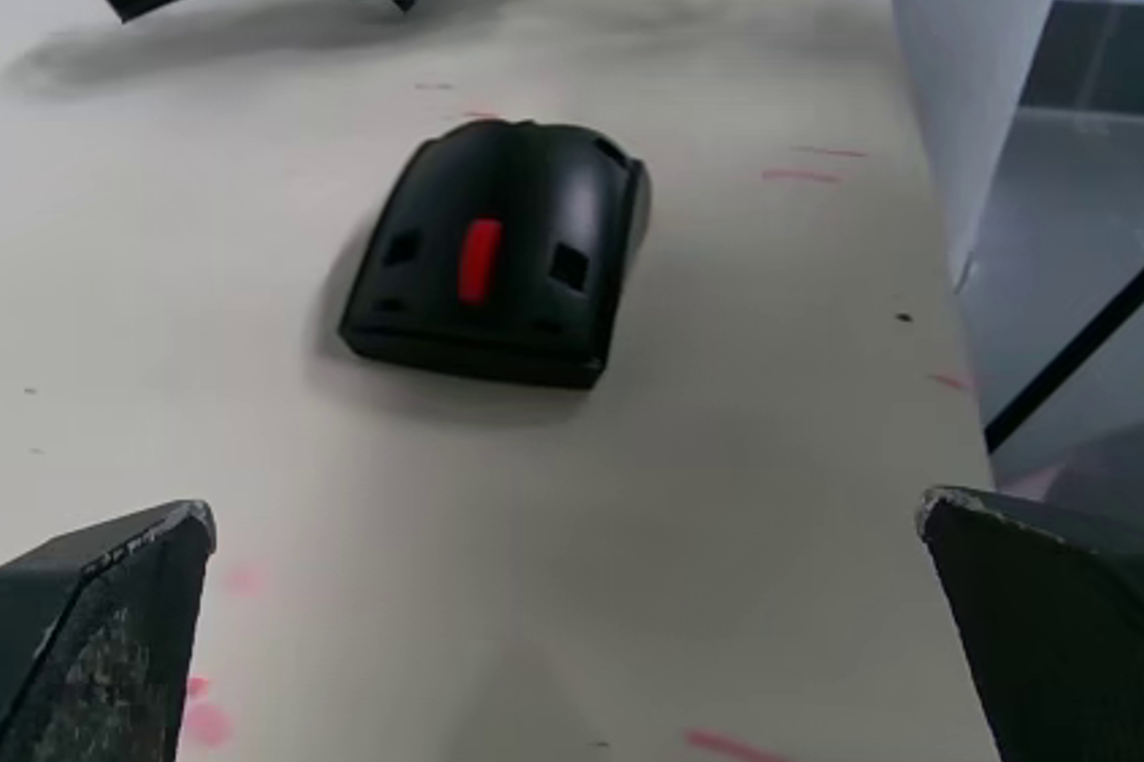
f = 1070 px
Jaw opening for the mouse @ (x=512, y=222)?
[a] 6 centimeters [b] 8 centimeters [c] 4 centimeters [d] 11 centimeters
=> a
